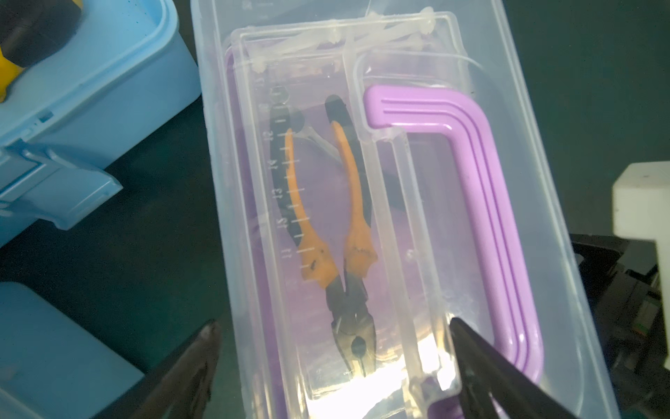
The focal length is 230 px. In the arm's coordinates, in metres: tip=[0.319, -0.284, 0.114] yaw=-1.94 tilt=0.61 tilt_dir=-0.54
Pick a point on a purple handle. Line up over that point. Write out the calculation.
Purple handle: at (422, 109)
Spot straight below the gripper: (318, 287)
Gap right in the image ~ 0.043 m
Gap up in the image ~ 0.094 m
Image right, in the arm's axes = (cos(yaw), sin(yaw)) = (cos(-1.94), sin(-1.94)) = (-0.361, -0.933)
Image up, in the arm's axes = (-sin(yaw), cos(yaw)) = (0.933, -0.361)
Move = gap right * image right + gap up * image up = 0.043 * (-0.361, -0.933) + 0.094 * (0.933, -0.361) = (0.072, -0.074) m
New position = tip + move = (0.319, -0.284) + (0.072, -0.074) = (0.391, -0.358) m
Distance to move = sqrt(0.072**2 + (-0.074)**2) = 0.103 m
Lined up before moving (within 0.02 m)? 0.103 >= 0.02, so no
